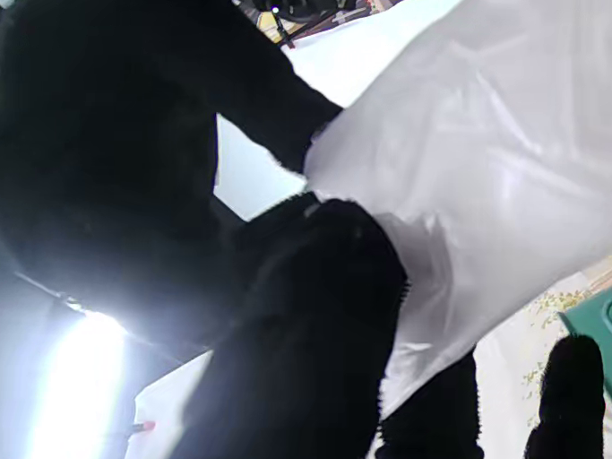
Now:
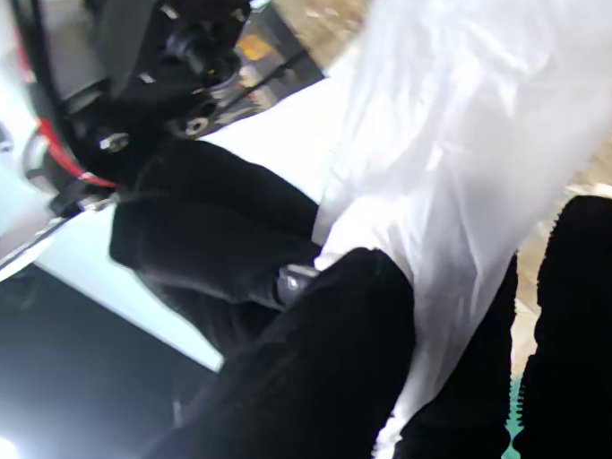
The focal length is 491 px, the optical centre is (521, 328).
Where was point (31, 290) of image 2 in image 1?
hidden
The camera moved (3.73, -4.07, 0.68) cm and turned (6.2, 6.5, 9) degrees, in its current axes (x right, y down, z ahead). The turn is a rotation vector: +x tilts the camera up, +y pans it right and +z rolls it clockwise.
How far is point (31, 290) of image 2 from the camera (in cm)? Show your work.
Same point in image 1: hidden, so can't triangulate
Depth by eye ≈ 253.6 cm
